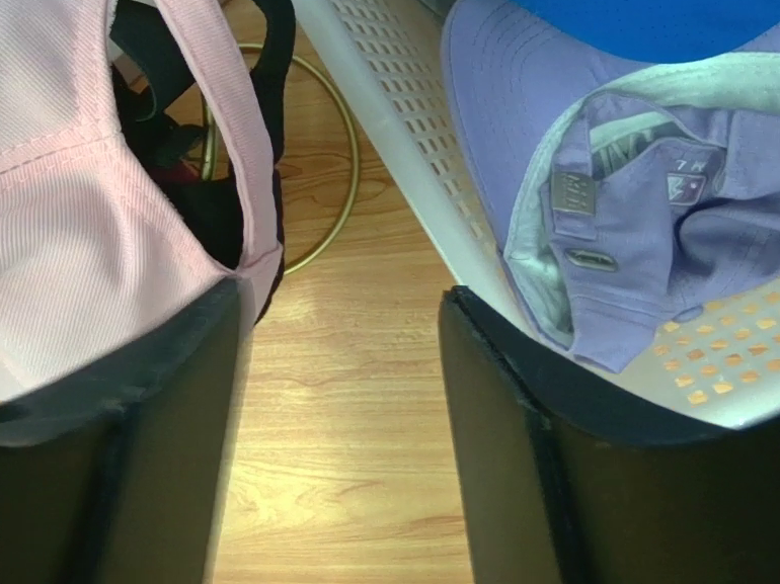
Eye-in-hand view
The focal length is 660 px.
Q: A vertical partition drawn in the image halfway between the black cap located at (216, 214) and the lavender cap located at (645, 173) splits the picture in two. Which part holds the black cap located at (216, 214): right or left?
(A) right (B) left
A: B
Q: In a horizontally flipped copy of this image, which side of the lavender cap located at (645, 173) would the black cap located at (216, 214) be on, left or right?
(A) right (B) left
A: A
